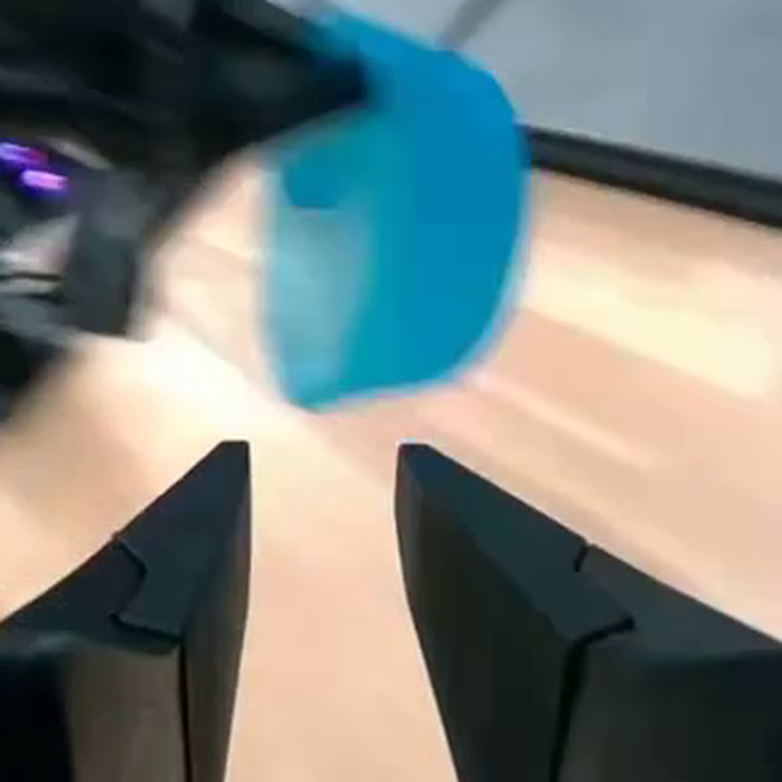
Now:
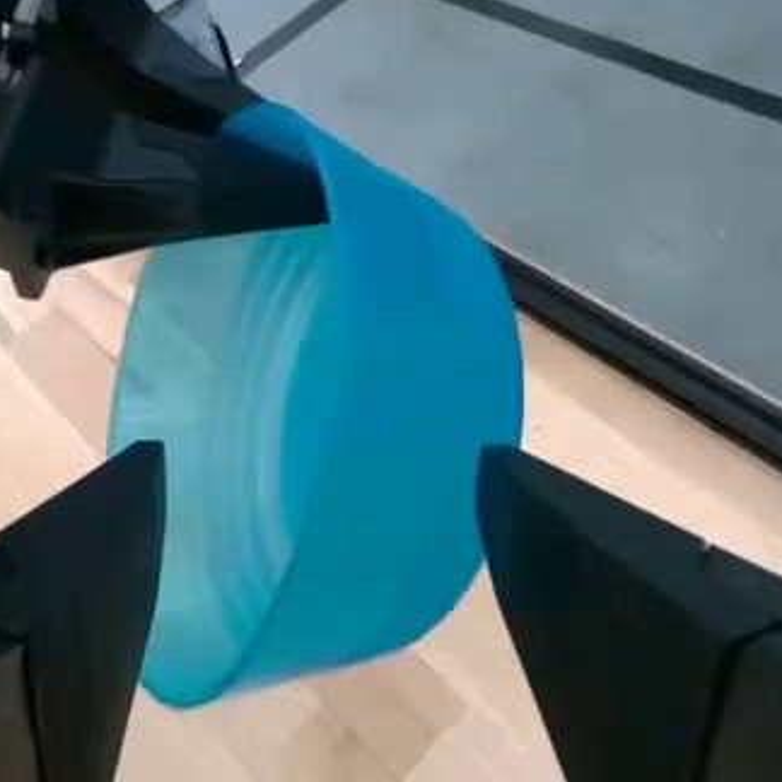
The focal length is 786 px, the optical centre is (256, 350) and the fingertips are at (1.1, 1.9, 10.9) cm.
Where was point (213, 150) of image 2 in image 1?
[299, 68]
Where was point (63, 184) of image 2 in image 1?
[208, 105]
